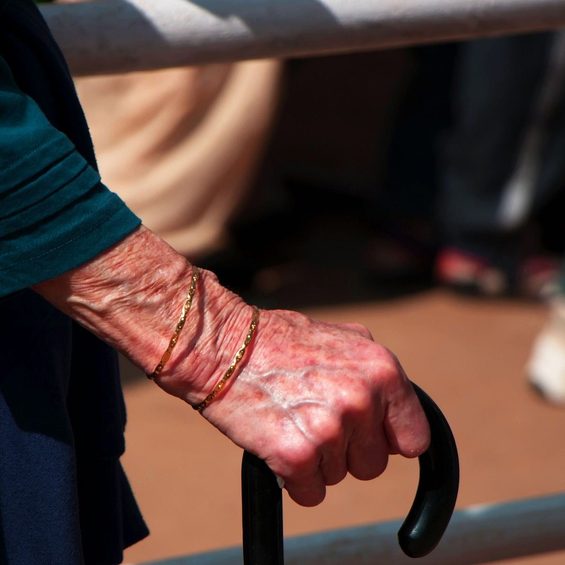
the red shoe located at x=470, y=273 camera range: 6.5ft.
